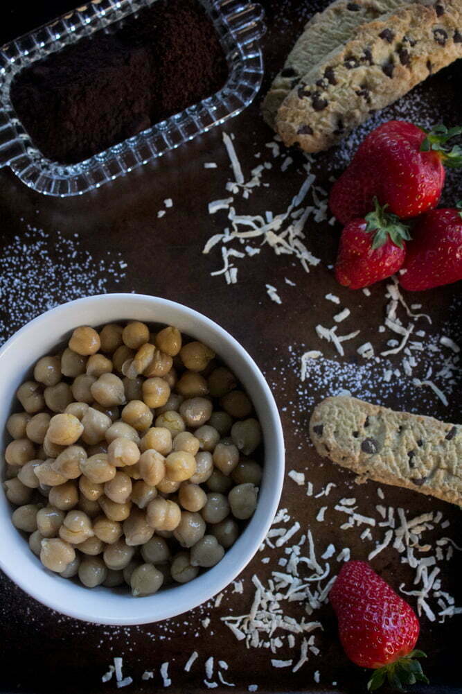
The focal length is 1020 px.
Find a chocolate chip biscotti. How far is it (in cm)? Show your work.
Location: (390, 446)
Edges: (312, 418), (460, 472)
Size in the image = sqrt((460 - 312)^2 + (472 - 418)^2) = 158 px
Physical size ≈ 6.2 cm
Distance = focal length * physical size / size in the image = 1020 * 6.2 / 158 = 40.0 cm
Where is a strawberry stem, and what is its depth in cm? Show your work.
Location: (386, 227)
Edges: (369, 212), (402, 243)
Size in the image = sqrt((402 - 369)^2 + (243 - 212)^2) = 45 px
Physical size ≈ 1.8 cm
Distance = focal length * physical size / size in the image = 1020 * 1.8 / 45 = 40.8 cm
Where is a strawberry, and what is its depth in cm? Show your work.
Location: (370, 249)
Edges: (343, 284), (395, 215)
Size in the image = sqrt((395 - 343)^2 + (284 - 215)^2) = 86 px
Physical size ≈ 3.3 cm
Distance = focal length * physical size / size in the image = 1020 * 3.3 / 86 = 39.1 cm
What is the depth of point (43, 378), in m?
0.363
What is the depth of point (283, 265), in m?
0.414
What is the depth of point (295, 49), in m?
0.415
